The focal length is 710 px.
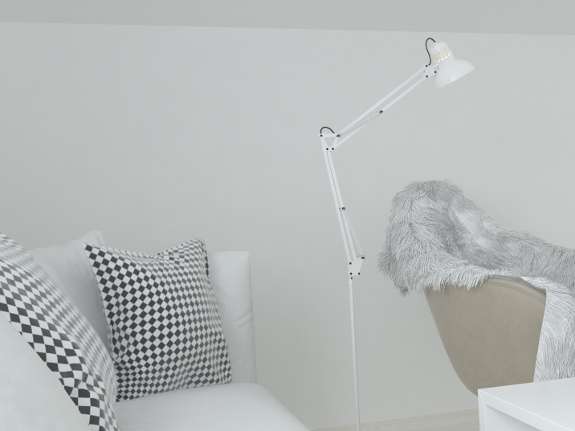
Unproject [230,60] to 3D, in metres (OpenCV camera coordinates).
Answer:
(-0.23, -0.62, 2.81)

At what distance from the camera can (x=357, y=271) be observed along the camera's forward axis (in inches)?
81.1

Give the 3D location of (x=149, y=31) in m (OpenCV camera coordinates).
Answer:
(-0.53, -0.71, 2.72)

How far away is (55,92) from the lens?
8.64 ft

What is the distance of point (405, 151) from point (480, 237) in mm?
658

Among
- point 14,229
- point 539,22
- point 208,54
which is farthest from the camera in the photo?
point 539,22

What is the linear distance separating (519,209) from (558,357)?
149 centimetres

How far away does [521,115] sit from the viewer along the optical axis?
3.16 metres

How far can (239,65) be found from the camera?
282 cm

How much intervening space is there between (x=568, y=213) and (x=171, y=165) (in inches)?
70.5

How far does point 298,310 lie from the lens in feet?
9.44

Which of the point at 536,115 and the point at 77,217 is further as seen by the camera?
the point at 536,115

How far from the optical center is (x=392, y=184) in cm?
299

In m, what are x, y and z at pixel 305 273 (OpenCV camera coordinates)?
(0.07, 0.23, 2.89)

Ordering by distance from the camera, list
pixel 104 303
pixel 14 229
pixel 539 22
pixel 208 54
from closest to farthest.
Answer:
pixel 104 303, pixel 14 229, pixel 208 54, pixel 539 22

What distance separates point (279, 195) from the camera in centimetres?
286

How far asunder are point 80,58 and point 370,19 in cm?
117

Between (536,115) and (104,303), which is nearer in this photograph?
(104,303)

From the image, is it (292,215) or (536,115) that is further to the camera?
(536,115)

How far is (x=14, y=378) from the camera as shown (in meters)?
0.75

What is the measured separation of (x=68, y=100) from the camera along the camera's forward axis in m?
2.64

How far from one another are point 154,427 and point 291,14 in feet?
6.12

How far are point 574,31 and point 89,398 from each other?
2.87 m
